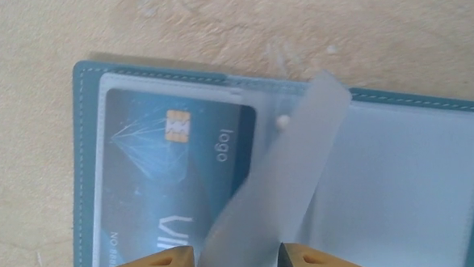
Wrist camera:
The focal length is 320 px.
With respect to the card holder at 405,191, the fingertips show up on the left side of the frame.
To reach the credit card, the card holder at 405,191 would have to move horizontally in the image, toward the left.
